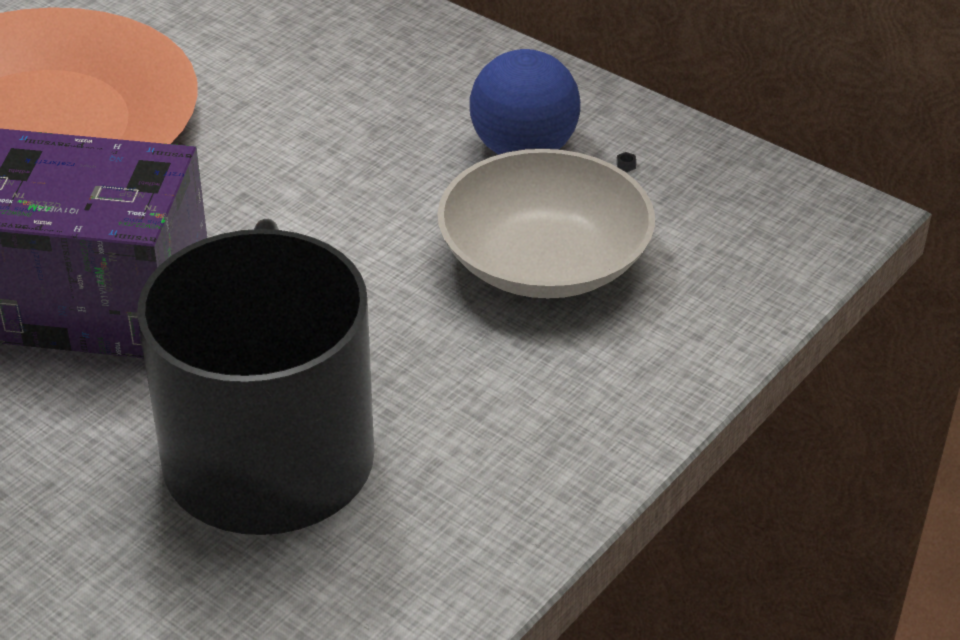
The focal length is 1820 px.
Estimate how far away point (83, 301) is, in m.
0.808
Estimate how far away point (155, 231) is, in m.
0.786
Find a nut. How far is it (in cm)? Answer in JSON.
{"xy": [626, 161], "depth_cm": 93.9}
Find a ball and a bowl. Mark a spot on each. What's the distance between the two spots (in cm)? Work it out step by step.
Ball: pixel (524, 102), depth: about 89.9 cm
Bowl: pixel (546, 222), depth: about 89.6 cm
Difference across the image: about 6.0 cm
Depth difference = 89.9 - 89.6 = 0.3 cm
Total distance = sqrt(difference across the image^2 + depth difference^2) = sqrt(6.0^2 + 0.3^2) = 6.0 cm
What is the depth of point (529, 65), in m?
0.905
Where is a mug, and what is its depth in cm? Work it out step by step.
Location: (268, 423)
Opposite edges: (240, 230), (288, 531)
Apparent size = sqrt((288 - 240)^2 + (531 - 230)^2) = 305 px
Real size: about 12.6 cm
Distance = focal length * real size / apparent size = 1820 * 12.6 / 305 = 75.2 cm
